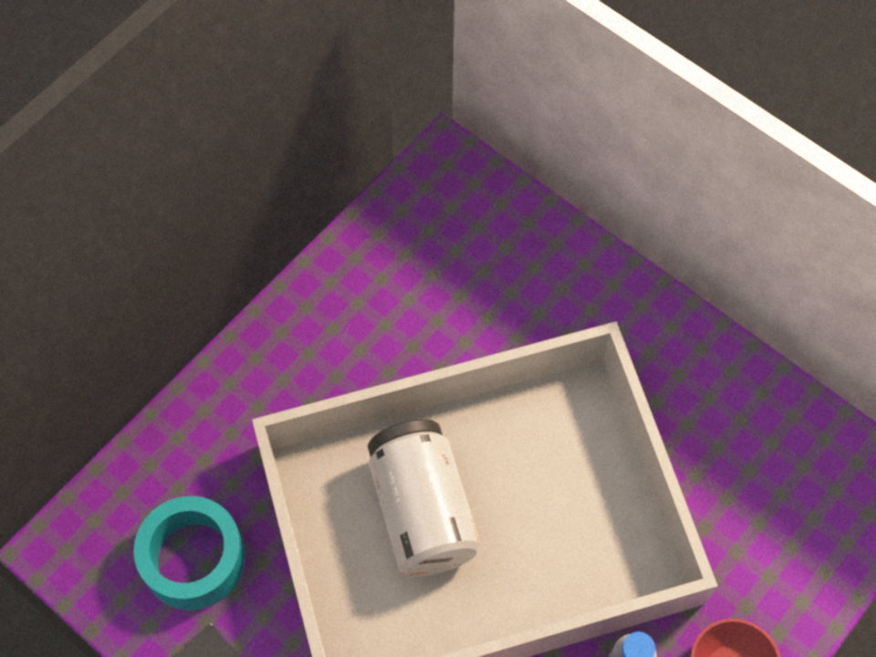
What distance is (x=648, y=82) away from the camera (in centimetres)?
142.3

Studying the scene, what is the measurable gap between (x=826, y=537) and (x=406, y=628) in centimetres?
45.2

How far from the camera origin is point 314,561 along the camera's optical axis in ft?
4.814

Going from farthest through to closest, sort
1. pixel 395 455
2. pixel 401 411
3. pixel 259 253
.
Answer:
pixel 259 253, pixel 401 411, pixel 395 455

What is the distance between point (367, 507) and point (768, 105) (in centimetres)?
160.0

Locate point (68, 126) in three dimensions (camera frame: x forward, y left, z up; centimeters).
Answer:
(128.0, 33.6, 18.4)

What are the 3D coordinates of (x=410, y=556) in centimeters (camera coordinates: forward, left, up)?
(139.4, 2.8, -22.6)

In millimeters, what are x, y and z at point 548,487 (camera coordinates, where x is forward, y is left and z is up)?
(1502, -119, -170)

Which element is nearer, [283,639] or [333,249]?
[283,639]

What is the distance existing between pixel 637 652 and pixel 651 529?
0.634 ft

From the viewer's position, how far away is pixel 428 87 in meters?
2.788

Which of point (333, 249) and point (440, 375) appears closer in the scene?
point (440, 375)

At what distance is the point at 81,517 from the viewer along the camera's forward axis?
1490 mm

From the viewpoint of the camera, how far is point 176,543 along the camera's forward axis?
1.479 meters

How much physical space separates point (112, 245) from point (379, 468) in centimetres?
36.5

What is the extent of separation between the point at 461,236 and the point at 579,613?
0.458 metres

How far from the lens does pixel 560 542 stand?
1.476 m

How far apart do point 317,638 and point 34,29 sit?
6.153 feet

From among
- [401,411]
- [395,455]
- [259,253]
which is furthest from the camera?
[259,253]

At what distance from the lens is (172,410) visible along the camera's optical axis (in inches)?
60.72

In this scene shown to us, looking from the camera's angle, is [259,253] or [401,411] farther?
[259,253]

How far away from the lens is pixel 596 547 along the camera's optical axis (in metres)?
1.474

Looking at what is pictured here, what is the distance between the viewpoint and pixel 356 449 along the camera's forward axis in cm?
152.0
